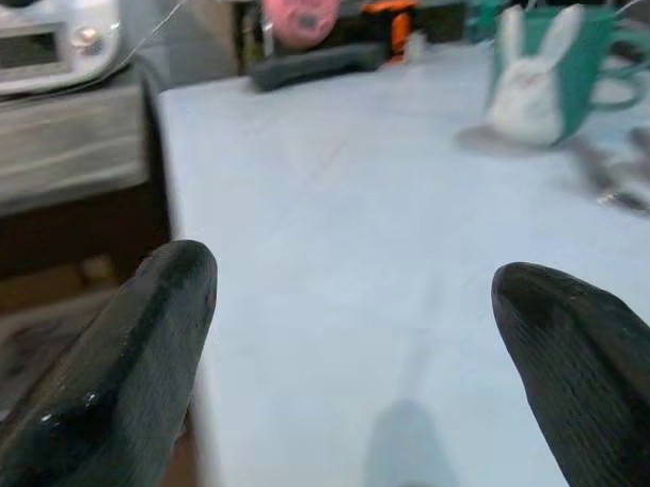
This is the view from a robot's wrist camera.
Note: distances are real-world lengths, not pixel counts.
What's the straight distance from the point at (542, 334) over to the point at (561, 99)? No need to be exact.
Around 29 cm.
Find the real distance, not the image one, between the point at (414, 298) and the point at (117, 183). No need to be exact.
Around 30 cm.
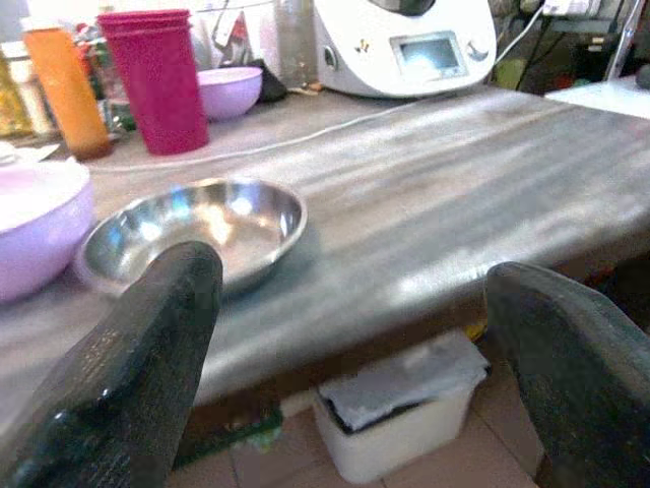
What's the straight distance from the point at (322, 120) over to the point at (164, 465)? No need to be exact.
Around 58 cm.
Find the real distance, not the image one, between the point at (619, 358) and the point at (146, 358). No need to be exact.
Around 7 cm.
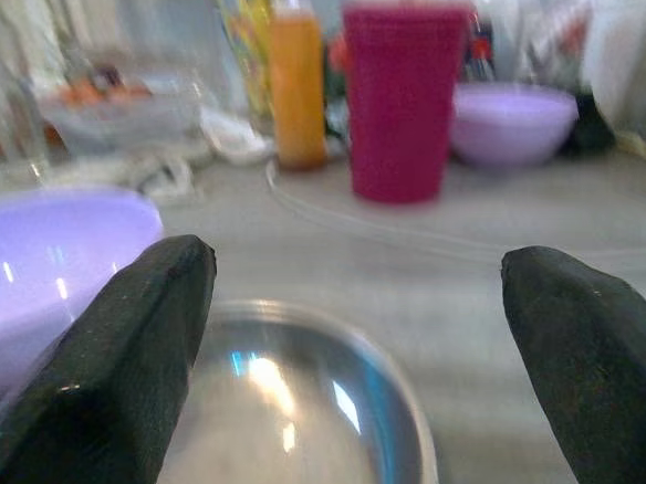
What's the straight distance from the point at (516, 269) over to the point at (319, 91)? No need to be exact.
Around 38 cm.
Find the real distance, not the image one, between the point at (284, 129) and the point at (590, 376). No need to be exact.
Around 41 cm.
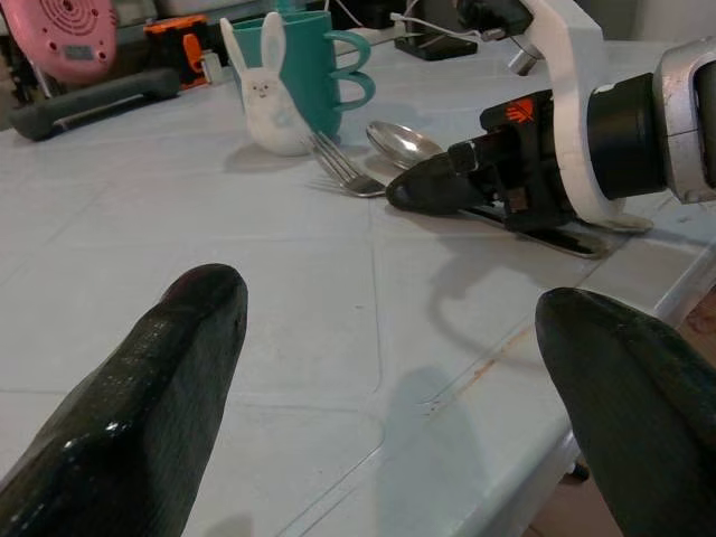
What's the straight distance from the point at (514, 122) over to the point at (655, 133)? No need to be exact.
Around 5 cm.
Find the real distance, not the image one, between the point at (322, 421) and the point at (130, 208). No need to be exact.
Around 25 cm.
